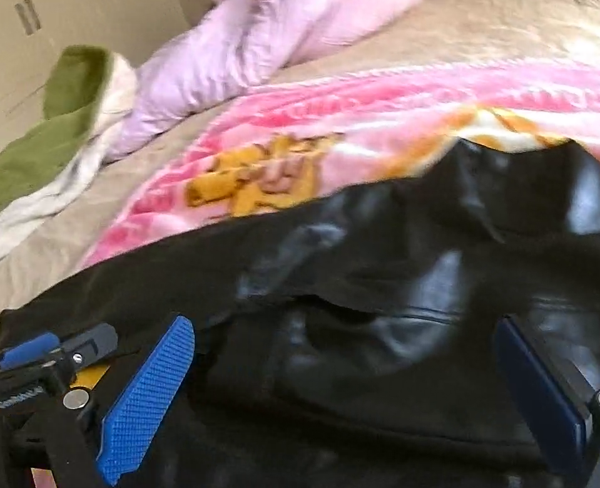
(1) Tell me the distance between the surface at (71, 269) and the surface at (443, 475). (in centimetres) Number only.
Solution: 57.5
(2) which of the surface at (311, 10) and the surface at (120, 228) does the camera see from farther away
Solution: surface at (311, 10)
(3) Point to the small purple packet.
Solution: Not in this picture.
